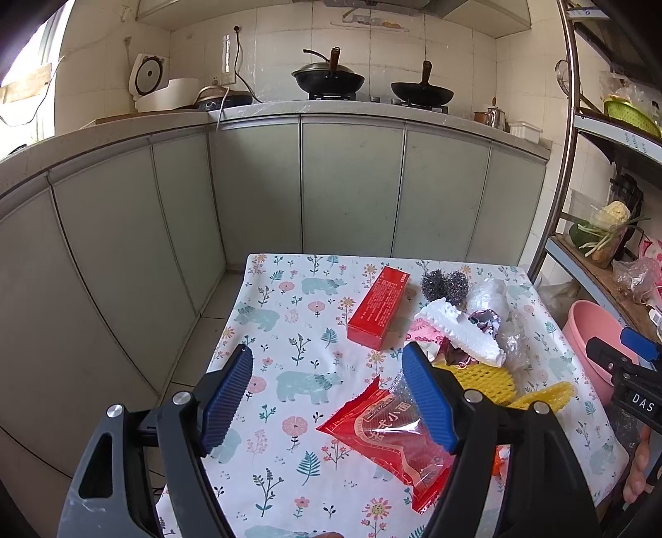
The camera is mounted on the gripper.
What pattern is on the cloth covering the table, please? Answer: Flowers, leaves and blue-green animals
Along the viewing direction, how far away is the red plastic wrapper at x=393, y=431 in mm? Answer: 156 millimetres
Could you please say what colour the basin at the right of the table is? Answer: The basin is pink.
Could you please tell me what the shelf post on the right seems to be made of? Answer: Metal
